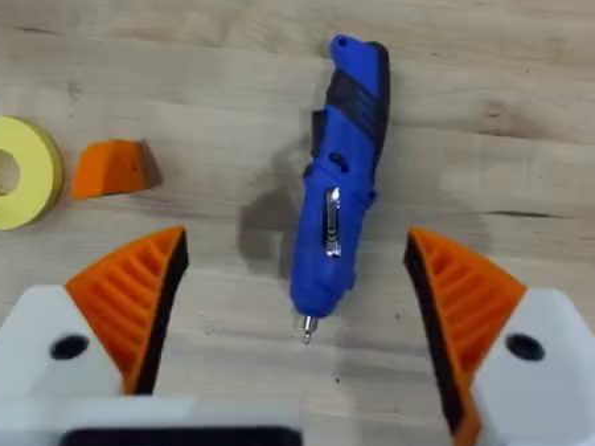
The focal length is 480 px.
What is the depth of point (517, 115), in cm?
38.2
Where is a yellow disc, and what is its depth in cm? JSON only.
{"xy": [1, 171], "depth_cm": 39.2}
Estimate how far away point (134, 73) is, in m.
0.386
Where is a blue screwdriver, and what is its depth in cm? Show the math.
Location: (343, 191)
Endpoints: (313, 331), (363, 41)
Apparent size = sqrt((363 - 313)^2 + (331 - 41)^2) = 294 px
Physical size: about 22.1 cm
Distance from the camera = focal length * physical size / apparent size = 480 * 22.1 / 294 = 36.1 cm
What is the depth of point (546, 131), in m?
0.382
